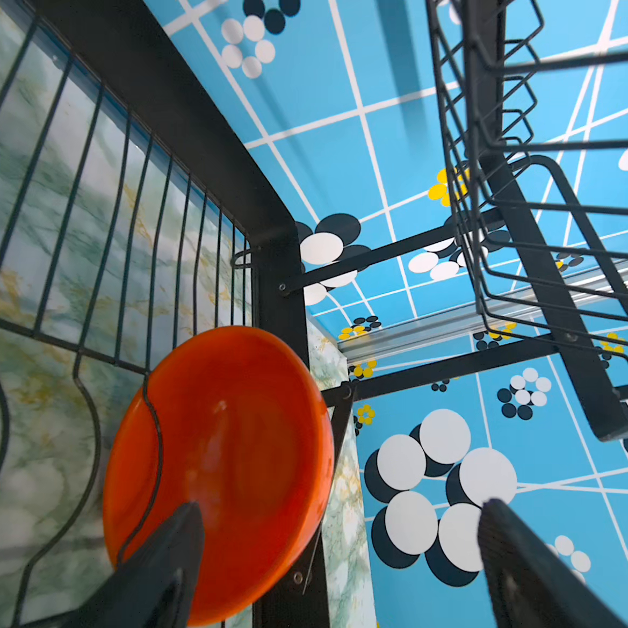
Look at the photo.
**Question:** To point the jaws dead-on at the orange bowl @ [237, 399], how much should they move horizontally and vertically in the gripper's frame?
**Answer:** It's 5.2 centimeters left and 3.6 centimeters down.

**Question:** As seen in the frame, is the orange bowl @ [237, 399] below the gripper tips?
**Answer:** No.

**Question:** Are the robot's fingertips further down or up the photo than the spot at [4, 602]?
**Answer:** The robot's fingertips are further up in the photo.

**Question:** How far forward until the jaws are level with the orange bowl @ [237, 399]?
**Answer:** 9.2 centimeters more.

